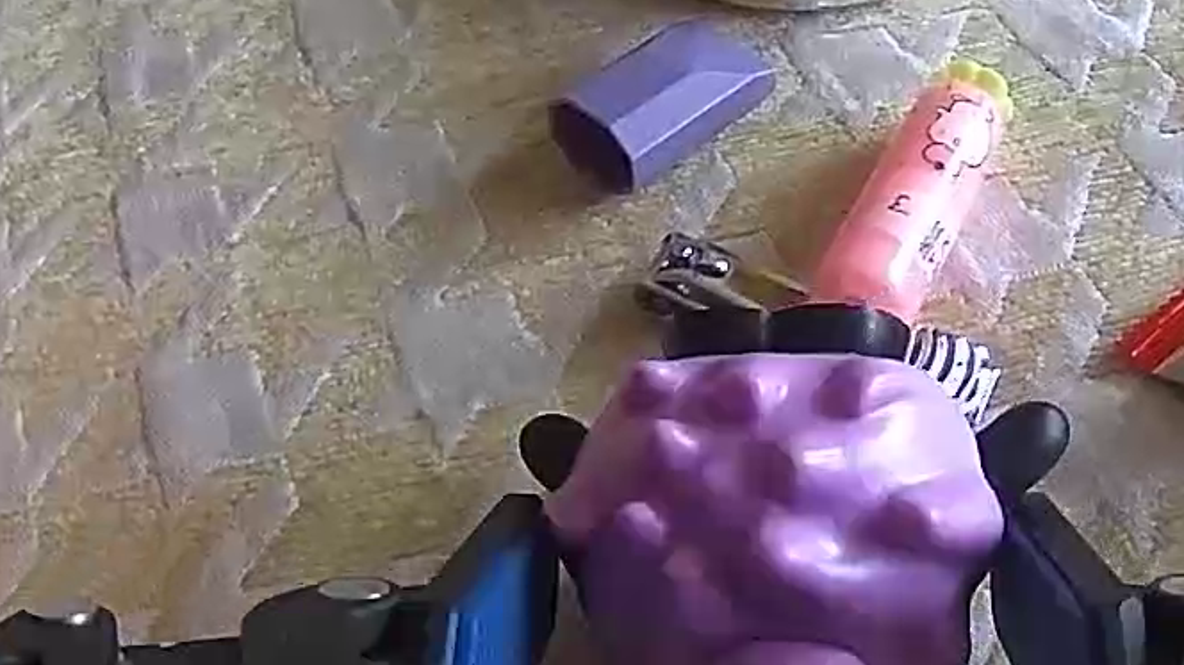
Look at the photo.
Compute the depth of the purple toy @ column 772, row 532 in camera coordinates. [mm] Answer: 126
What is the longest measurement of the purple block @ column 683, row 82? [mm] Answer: 38
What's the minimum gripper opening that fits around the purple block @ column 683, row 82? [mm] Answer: 20
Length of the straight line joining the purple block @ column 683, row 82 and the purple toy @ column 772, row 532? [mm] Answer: 112
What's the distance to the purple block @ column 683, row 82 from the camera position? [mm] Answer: 225
